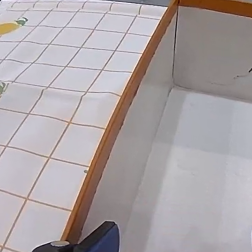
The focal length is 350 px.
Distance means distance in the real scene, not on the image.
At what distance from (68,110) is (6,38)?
8.35 inches

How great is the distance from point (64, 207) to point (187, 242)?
100 mm

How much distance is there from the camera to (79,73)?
0.404 m

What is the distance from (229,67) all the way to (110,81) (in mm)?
132

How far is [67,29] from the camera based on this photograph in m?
0.489

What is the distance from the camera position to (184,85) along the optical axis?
371 millimetres

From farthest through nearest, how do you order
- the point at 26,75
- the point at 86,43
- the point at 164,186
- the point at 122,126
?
1. the point at 86,43
2. the point at 26,75
3. the point at 164,186
4. the point at 122,126

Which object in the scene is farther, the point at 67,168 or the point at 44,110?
the point at 44,110

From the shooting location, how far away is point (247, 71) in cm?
33.5

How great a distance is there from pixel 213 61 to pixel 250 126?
0.248 ft

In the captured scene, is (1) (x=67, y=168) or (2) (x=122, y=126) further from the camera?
(1) (x=67, y=168)

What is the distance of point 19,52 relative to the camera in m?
0.452

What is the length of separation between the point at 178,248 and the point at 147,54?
0.459ft

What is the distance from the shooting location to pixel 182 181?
0.284 meters

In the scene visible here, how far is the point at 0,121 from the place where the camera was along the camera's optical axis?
34.8cm

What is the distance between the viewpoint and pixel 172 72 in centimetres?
36.4

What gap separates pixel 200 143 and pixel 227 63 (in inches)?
3.49

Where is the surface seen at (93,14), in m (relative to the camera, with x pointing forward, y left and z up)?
(0.520, 0.053, 0.172)

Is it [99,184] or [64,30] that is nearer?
[99,184]

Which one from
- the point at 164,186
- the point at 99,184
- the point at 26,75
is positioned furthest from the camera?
the point at 26,75

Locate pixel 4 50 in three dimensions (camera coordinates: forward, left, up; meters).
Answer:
(0.460, 0.172, 0.105)

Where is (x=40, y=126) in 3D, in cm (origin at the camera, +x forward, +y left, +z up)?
(34.0, 8.5, 0.0)

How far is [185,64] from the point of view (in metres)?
0.354
